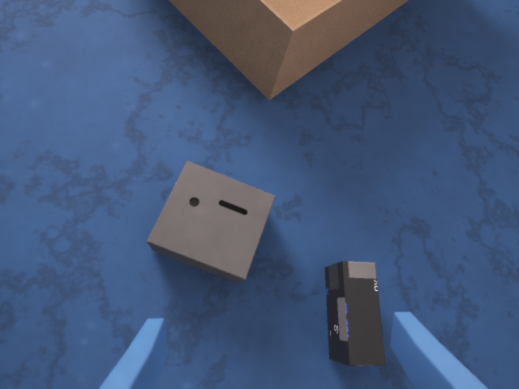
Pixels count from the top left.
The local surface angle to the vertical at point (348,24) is 0 deg.
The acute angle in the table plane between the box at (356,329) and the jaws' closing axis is 87 deg.
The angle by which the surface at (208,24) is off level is 90 deg.
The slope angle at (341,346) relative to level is 90 deg.
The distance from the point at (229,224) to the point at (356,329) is 0.124 metres.
